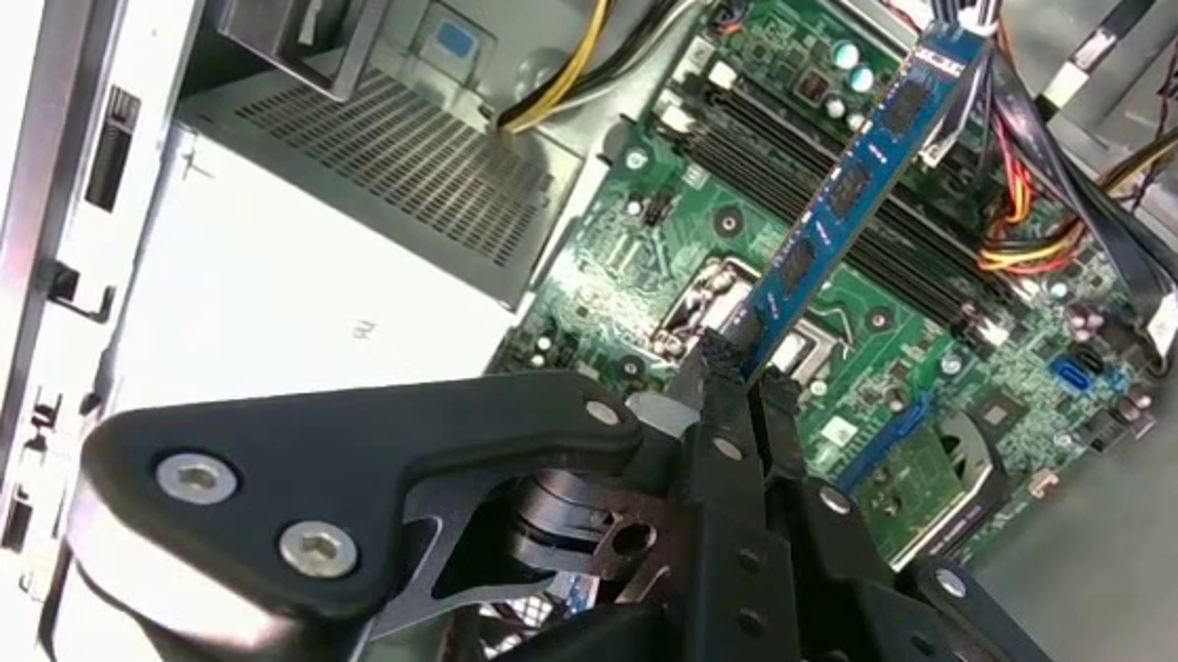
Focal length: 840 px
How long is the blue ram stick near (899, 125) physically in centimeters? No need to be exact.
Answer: 7
